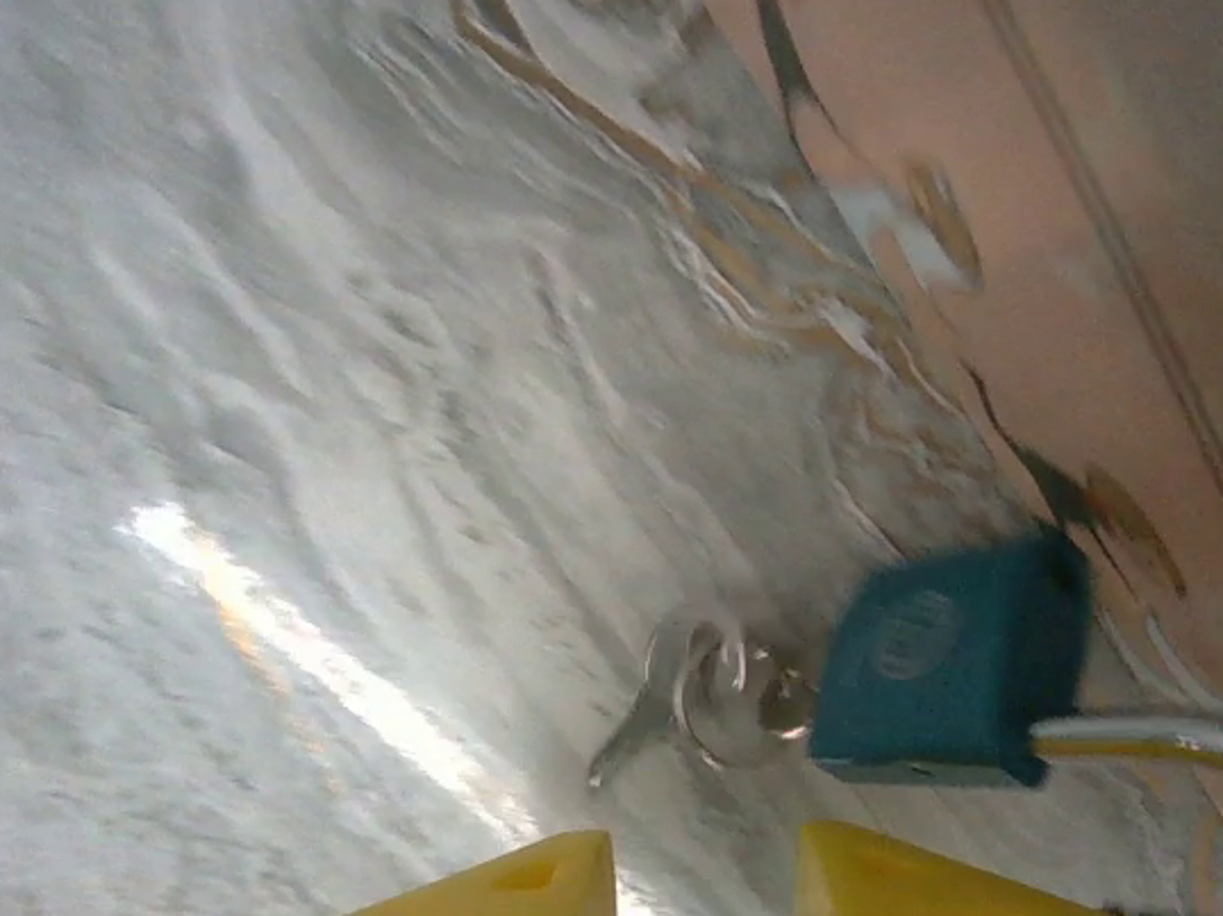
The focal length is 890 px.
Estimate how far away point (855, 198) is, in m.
0.106
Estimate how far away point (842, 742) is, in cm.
9.9
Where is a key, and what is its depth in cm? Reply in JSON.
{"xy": [630, 744], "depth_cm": 11.4}
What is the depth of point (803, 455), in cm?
10.9
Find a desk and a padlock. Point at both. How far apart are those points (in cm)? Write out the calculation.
Desk: at (305, 442), depth: about 11.2 cm
Padlock: at (955, 660), depth: about 9.4 cm
Offset in the image plane: about 8.1 cm
Depth offset = 11.2 - 9.4 = 1.8 cm
Total distance = sqrt(offset in the image plane^2 + depth offset^2) = sqrt(8.1^2 + 1.8^2) = 8.3 cm
